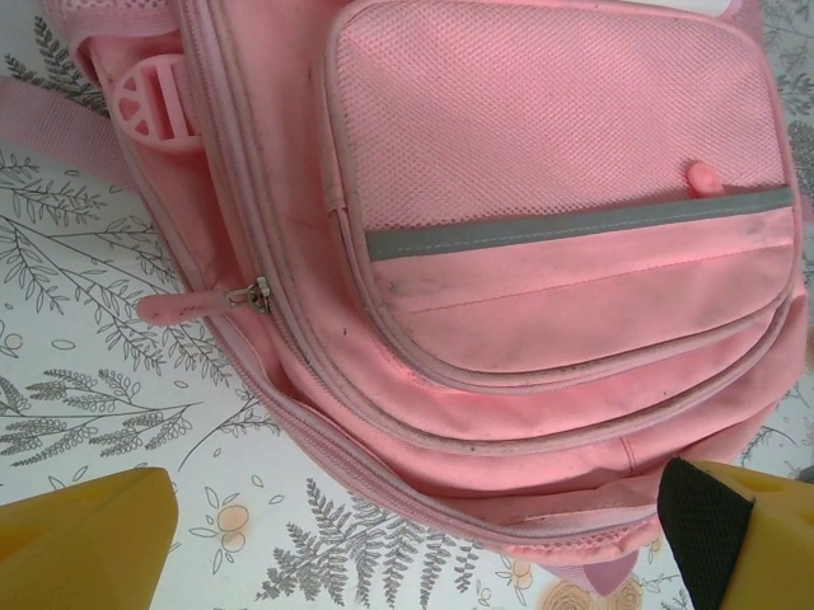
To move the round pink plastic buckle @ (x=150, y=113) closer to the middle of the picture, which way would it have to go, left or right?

right

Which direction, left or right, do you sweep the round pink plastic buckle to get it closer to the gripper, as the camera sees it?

right

